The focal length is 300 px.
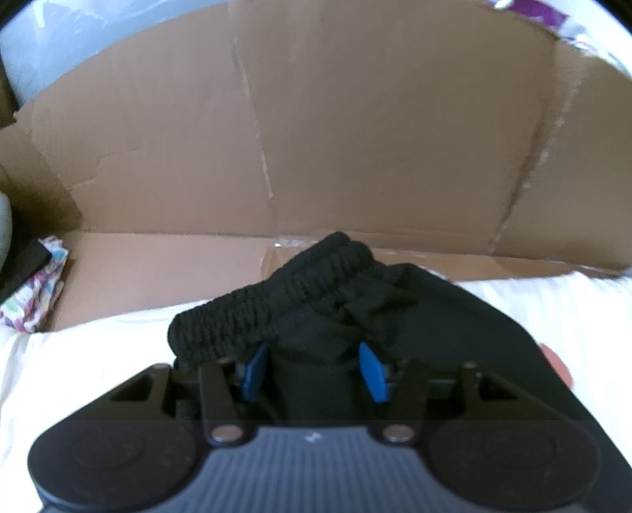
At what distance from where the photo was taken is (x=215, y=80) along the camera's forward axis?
0.154 metres

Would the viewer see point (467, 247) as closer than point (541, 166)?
No

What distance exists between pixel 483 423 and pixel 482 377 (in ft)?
0.090

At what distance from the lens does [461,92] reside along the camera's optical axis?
126 millimetres

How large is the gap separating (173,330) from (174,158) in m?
0.154

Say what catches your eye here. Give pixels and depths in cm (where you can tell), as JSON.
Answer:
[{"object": "patterned cloth", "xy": [36, 296]}, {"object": "ribbed elastic waistband", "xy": [277, 300], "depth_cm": 15.8}, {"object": "brown cardboard wall", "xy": [356, 138]}]

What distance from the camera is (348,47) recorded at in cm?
12.2

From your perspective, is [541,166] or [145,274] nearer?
[541,166]

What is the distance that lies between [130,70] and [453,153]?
0.799 feet

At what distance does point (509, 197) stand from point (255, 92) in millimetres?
194

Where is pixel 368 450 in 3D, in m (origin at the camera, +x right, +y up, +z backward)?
(0.012, -0.037, -0.055)

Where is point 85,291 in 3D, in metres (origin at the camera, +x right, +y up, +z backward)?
(-0.240, -0.012, -0.241)

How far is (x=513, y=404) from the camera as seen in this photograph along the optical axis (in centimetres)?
6.3

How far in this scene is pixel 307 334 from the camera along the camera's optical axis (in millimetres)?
145

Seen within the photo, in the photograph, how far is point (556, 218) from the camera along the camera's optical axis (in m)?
0.190

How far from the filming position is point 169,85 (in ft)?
0.525

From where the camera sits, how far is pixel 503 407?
0.206 feet
